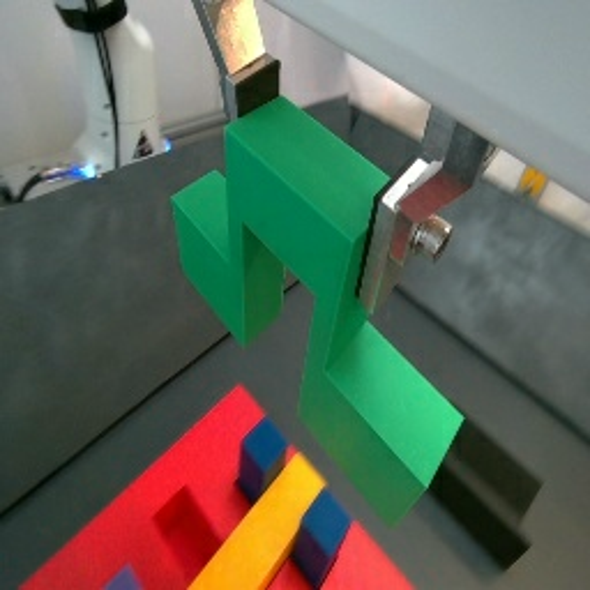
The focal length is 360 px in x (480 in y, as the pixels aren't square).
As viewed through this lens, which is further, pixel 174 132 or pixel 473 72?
pixel 174 132

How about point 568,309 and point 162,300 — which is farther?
point 568,309

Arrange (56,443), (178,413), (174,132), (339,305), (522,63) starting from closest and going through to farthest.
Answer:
(522,63) < (339,305) < (56,443) < (178,413) < (174,132)

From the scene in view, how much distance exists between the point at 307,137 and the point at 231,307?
3.26 inches

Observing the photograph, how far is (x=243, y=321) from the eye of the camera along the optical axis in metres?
0.188

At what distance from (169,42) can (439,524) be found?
0.914 meters

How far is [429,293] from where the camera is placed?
2.050 ft

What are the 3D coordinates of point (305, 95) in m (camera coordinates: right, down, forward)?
(0.040, -0.350, 0.831)

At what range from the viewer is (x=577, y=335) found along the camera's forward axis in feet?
1.745

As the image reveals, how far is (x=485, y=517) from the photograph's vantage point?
0.382 m

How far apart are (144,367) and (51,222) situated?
0.157m

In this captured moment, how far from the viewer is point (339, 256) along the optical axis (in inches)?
4.57

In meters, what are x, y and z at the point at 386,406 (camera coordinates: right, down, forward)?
(0.040, 0.033, 0.146)

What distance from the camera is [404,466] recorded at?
0.443 ft

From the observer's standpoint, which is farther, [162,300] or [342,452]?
[162,300]

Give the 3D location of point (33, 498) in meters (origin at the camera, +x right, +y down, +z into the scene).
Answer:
(-0.257, 0.152, 0.360)

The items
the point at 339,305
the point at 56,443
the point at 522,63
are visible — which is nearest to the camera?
the point at 522,63

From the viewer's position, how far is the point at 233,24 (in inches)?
5.15

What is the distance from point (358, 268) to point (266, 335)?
42.2 centimetres

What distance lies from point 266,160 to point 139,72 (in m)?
0.492

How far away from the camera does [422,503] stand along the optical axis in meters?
0.420

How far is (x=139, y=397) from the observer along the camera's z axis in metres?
0.433

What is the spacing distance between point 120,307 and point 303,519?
0.283m
